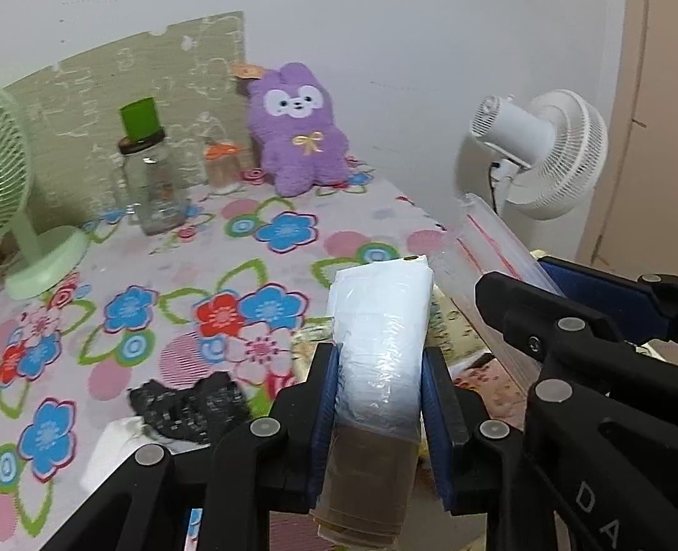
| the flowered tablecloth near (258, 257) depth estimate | 45.0cm |
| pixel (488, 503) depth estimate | 6.2cm |
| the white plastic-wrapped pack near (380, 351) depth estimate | 11.3cm |
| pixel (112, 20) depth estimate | 41.8cm |
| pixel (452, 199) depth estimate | 89.9cm |
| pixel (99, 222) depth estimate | 57.1cm |
